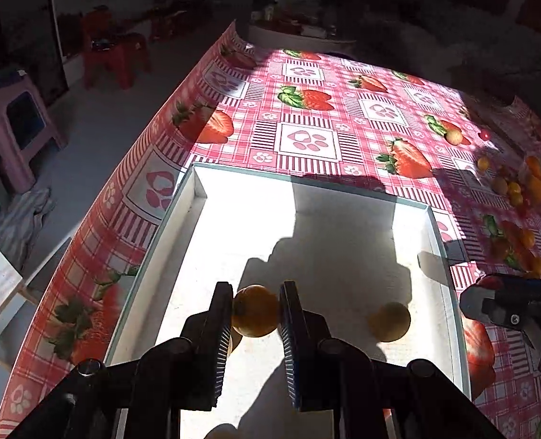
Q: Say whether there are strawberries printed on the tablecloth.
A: Yes, the tablecloth has strawberries printed on it.
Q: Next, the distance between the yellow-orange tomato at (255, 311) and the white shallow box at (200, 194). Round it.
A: 0.15 meters
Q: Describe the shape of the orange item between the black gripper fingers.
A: Round, like a ball.
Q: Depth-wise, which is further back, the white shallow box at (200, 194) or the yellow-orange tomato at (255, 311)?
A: the white shallow box
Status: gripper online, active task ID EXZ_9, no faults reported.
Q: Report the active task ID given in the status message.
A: The active task ID is EXZ_9.
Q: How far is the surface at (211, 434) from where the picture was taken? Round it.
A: 0.13 meters
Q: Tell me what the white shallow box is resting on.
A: The white shallow box is on a table covered with a red and white patterned cloth.
